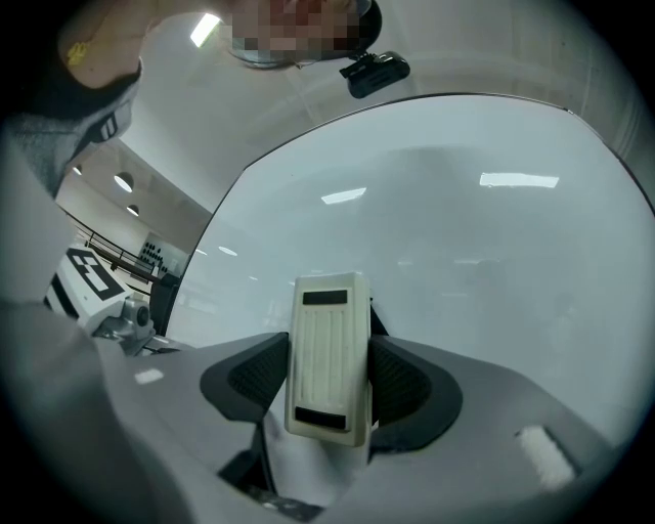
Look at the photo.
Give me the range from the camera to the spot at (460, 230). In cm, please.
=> 12.4
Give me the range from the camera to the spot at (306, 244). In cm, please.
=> 21.2
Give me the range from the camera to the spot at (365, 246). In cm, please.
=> 16.8
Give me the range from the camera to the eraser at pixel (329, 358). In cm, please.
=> 8.5
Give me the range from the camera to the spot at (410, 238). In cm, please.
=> 14.6
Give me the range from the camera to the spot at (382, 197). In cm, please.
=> 18.5
